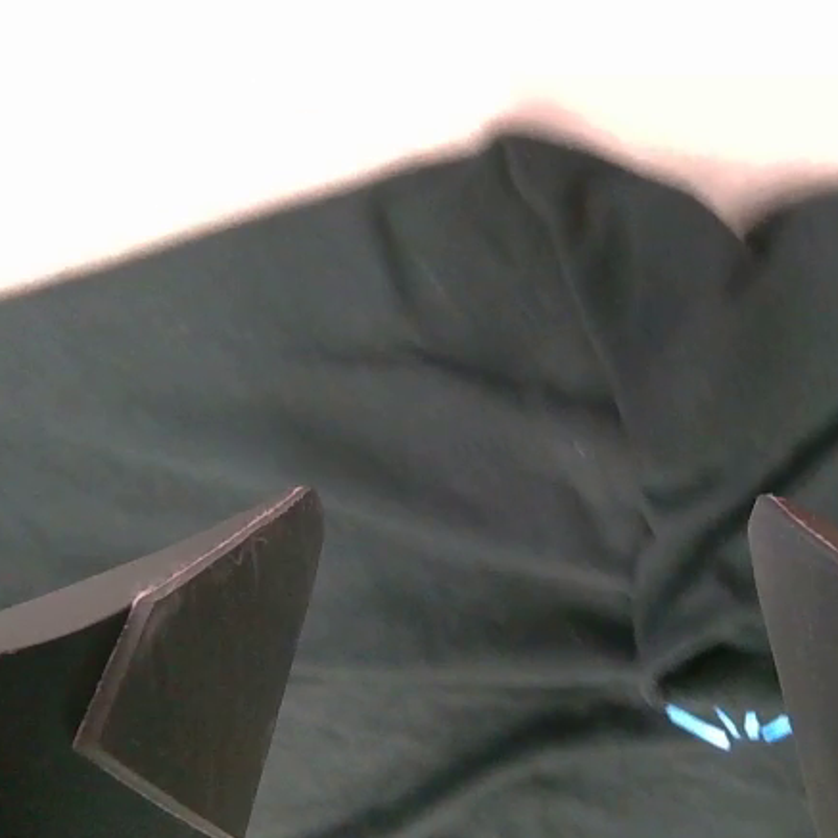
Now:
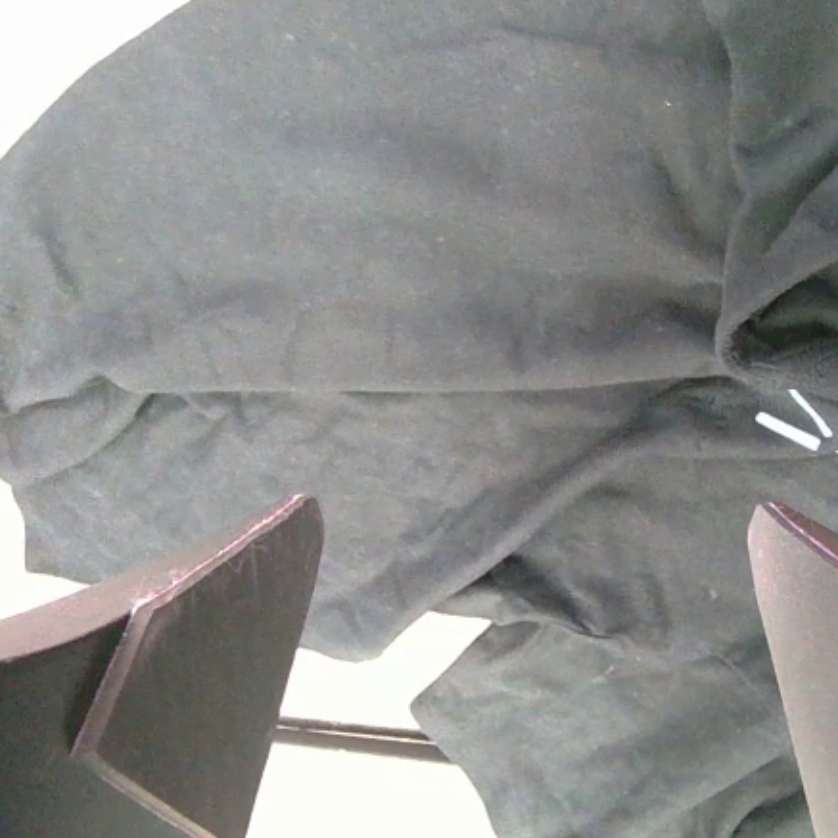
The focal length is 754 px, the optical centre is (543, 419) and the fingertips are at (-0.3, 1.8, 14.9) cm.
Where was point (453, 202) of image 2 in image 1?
[362, 500]
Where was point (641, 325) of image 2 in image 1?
[558, 631]
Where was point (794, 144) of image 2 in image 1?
[699, 502]
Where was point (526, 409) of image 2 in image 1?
[441, 692]
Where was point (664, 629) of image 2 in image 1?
out of view
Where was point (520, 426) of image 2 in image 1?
[436, 707]
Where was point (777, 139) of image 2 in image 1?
[682, 494]
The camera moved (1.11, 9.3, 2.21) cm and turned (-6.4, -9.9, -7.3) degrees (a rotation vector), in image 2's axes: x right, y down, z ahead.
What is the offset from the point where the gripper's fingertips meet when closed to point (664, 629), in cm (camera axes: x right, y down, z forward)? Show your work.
Match in image 1: out of view, so can't triangulate
Depth ≈ 29.2 cm
Right of the camera = (x - centre x) × depth / focal length = (664 - 543) × 29.2 / 754 = 4.7 cm
Down from the camera = (y - centre y) × depth / focal length = (629 - 419) × 29.2 / 754 = 8.1 cm
From the fingertips = (right, down, depth) - fingertips = (4.7, 8.1, 29.2) - (-0.3, 1.8, 14.9) = (5.0, 6.3, 14.3) cm
Would the fingertips close on that exact spot? no
